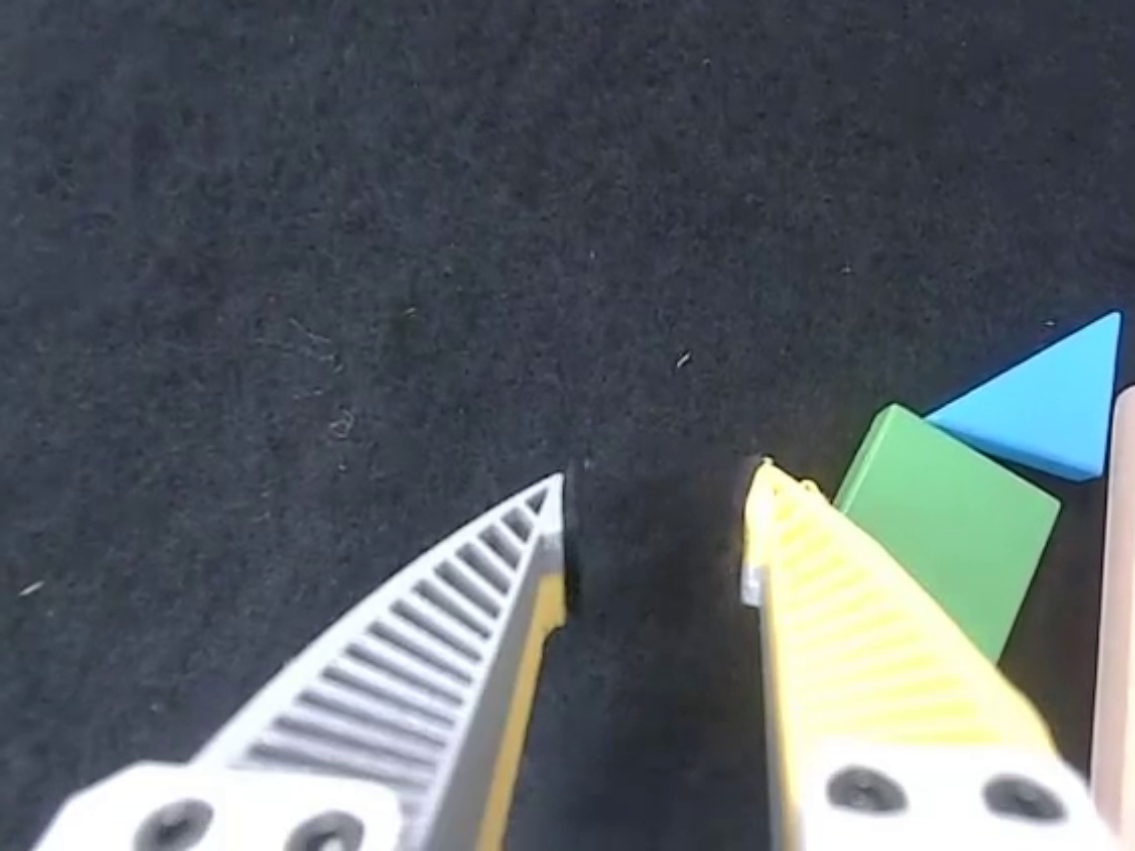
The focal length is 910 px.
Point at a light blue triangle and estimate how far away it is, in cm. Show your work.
Position in the image: (1039, 406)
Edges: (1021, 361), (1088, 478)
Size in the image = √((1088 - 1021)² + (478 - 361)²) = 135 px
True size ≈ 2.4 cm
Distance = focal length × true size / size in the image = 910 × 2.4 / 135 = 16.2 cm
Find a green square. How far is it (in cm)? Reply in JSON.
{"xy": [950, 525], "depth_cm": 15.8}
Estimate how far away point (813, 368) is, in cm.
17.6
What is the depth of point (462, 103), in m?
0.185
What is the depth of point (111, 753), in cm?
14.2
